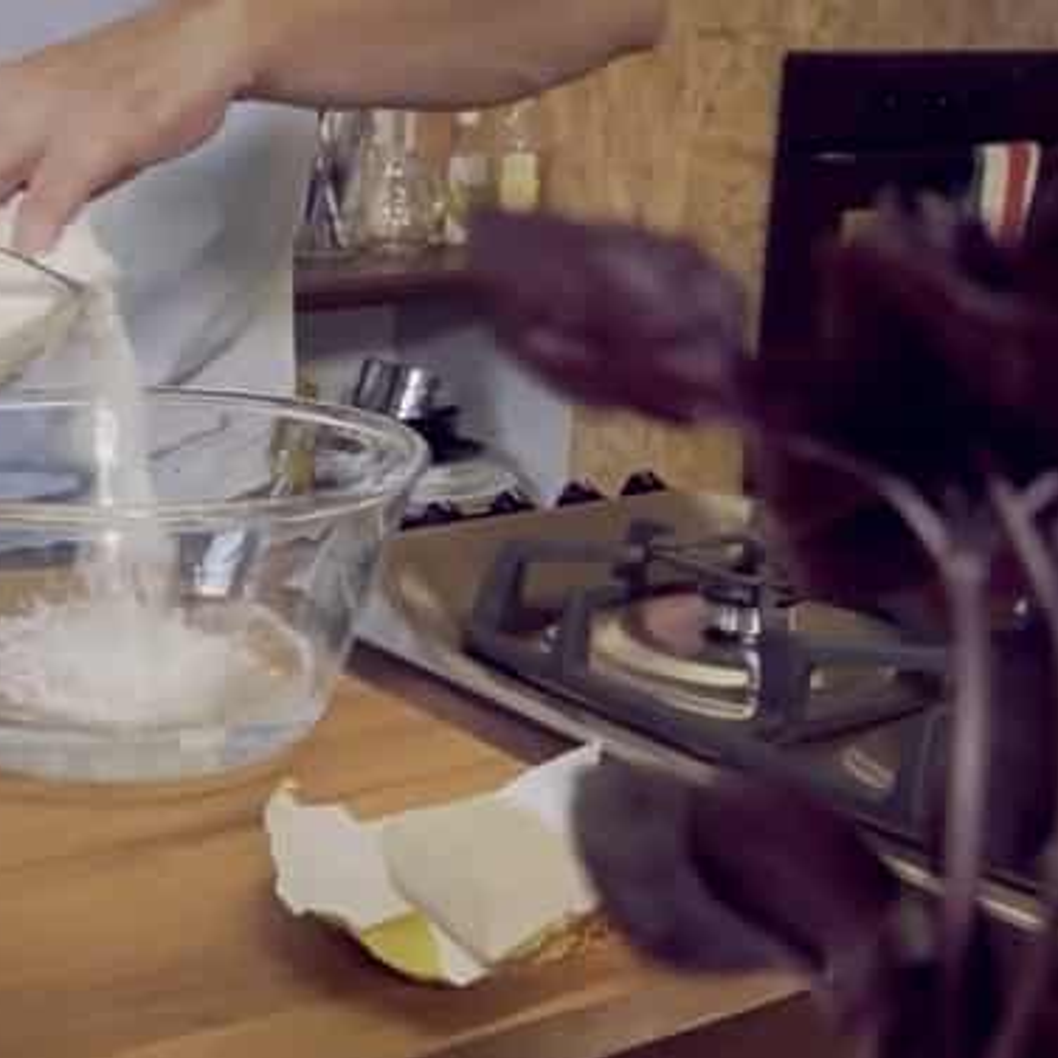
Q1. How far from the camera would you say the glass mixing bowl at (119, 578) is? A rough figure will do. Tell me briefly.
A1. The camera sees the glass mixing bowl at (119, 578) at a depth of 1.2 m.

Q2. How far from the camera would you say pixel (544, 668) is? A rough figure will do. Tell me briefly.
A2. The camera sees pixel (544, 668) at a depth of 1.4 m.

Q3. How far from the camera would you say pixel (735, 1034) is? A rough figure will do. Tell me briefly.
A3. The camera sees pixel (735, 1034) at a depth of 1.1 m.

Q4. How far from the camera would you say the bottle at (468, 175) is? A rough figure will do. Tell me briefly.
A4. The camera sees the bottle at (468, 175) at a depth of 2.8 m.

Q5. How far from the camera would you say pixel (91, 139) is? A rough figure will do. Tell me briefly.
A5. The camera sees pixel (91, 139) at a depth of 1.2 m.

